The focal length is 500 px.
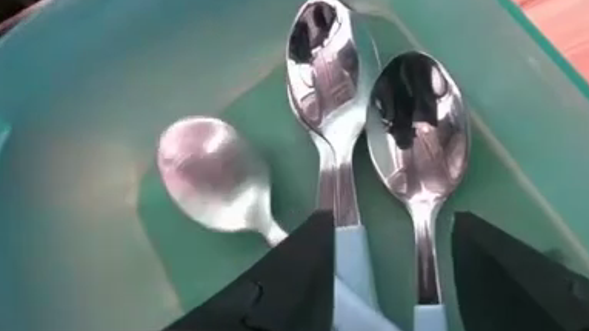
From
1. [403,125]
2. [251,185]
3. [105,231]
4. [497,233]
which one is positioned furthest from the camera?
[105,231]

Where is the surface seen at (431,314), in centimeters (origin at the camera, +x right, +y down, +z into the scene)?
(3.6, 3.9, 12.8)

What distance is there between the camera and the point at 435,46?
148 millimetres

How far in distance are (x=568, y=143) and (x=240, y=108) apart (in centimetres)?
10.3

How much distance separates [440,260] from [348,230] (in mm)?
27

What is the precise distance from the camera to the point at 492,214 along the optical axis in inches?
5.32

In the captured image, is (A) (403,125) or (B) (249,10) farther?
(B) (249,10)

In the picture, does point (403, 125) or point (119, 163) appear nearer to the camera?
point (403, 125)

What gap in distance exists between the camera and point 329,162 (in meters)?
0.142

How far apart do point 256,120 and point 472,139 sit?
2.77 inches

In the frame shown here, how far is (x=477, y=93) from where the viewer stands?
14.2cm

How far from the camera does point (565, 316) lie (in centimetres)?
6.0

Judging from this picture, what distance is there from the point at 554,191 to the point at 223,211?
95 mm

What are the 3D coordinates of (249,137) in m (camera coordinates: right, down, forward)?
(-0.014, -0.009, 0.167)

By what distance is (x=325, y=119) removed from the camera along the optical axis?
0.141 m

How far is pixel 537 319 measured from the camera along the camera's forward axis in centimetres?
6.5

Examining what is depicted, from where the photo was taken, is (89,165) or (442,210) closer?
(442,210)

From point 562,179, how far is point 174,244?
122 millimetres

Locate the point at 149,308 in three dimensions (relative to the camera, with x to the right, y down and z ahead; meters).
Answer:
(-0.046, 0.046, 0.169)

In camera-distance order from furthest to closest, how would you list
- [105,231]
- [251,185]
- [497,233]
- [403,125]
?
[105,231]
[251,185]
[403,125]
[497,233]

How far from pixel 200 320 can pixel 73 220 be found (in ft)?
0.433

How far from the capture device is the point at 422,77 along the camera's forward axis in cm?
12.9

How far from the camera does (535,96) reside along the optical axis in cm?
13.6
